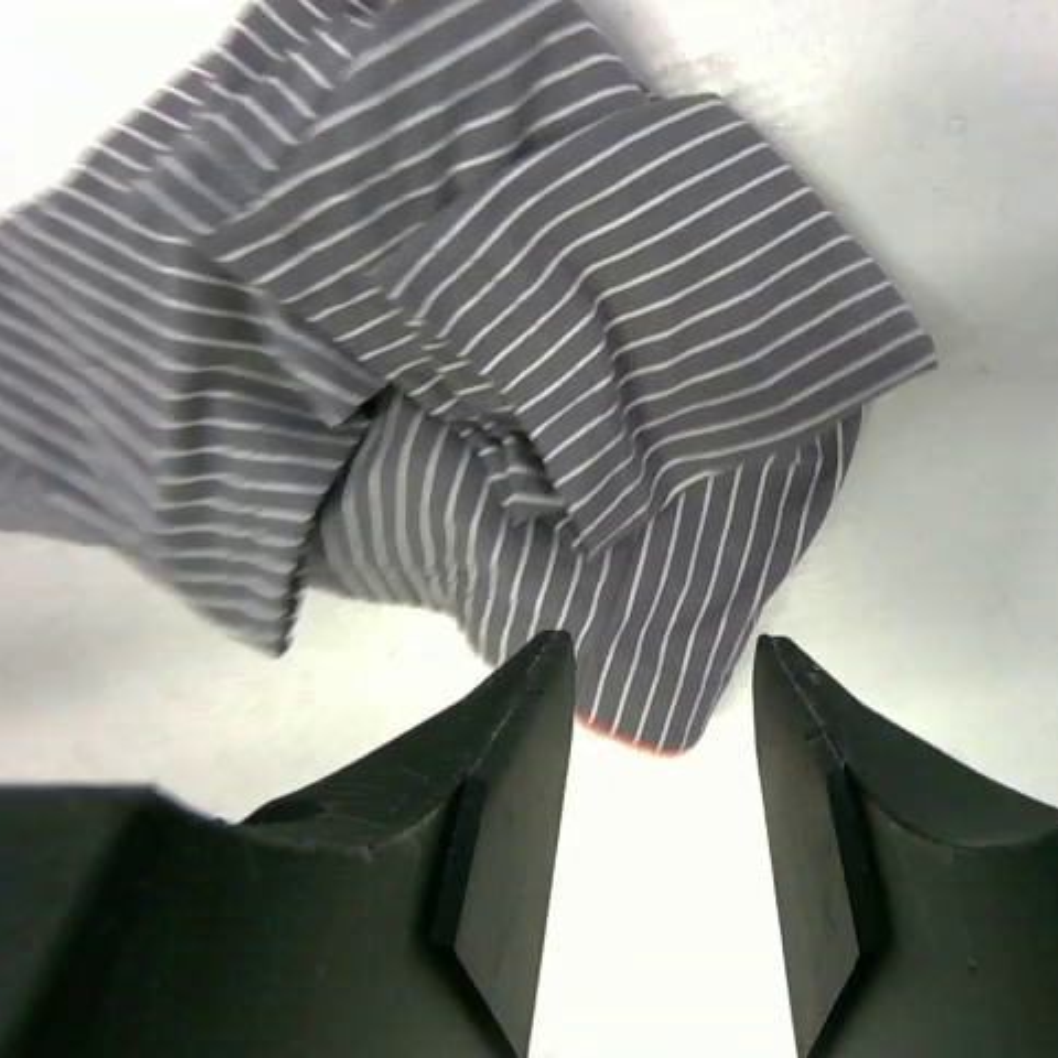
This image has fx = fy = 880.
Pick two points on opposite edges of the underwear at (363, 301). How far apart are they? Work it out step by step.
Physical size ≈ 20.5 cm
Opposite edges: (69, 177), (832, 499)
Apparent size = √((832 - 69)² + (499 - 177)²) = 828 px
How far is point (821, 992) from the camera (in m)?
0.09
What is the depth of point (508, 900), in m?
0.09
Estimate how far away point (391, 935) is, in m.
0.05
